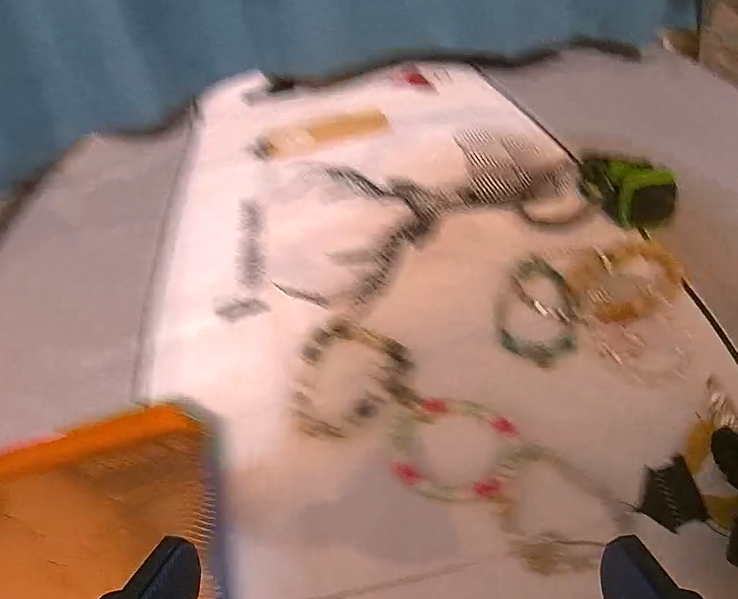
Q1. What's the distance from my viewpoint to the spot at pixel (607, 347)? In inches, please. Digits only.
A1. 8.6

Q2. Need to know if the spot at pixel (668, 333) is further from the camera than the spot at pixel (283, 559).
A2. yes

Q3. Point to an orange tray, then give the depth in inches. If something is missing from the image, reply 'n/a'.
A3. (53, 510), 8.0 in

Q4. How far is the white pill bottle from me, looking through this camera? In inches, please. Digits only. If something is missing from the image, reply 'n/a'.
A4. n/a

